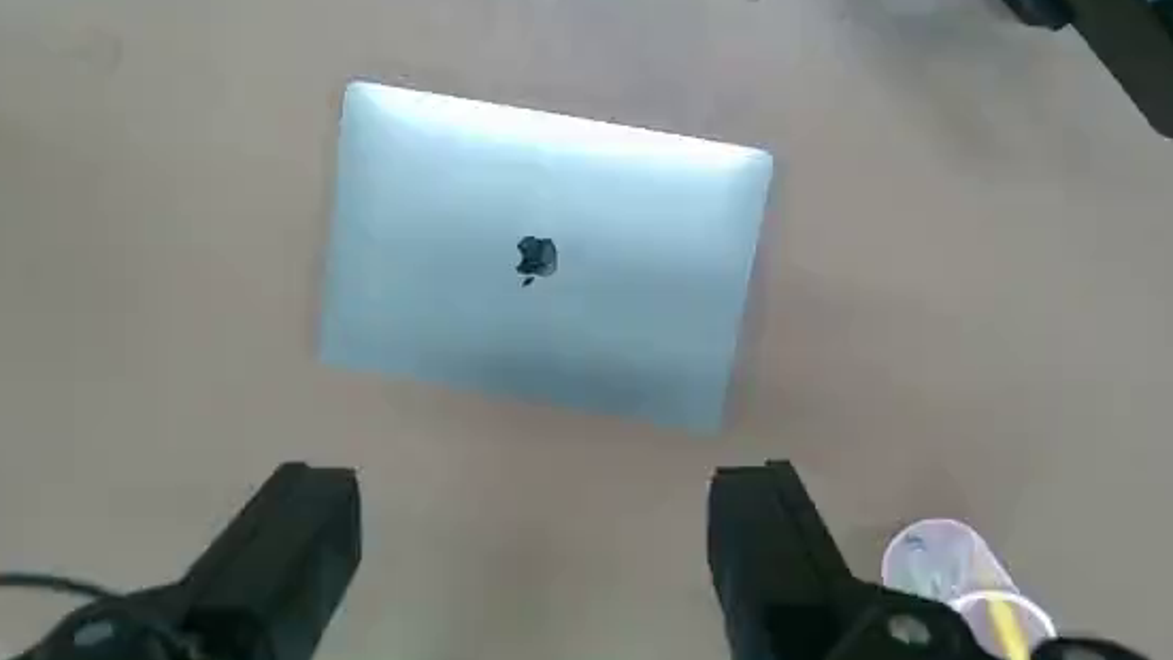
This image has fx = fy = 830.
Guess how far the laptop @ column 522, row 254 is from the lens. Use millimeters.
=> 593 mm.
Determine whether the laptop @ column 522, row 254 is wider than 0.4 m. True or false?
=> False.
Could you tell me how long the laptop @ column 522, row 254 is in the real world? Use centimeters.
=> 30.3 cm.
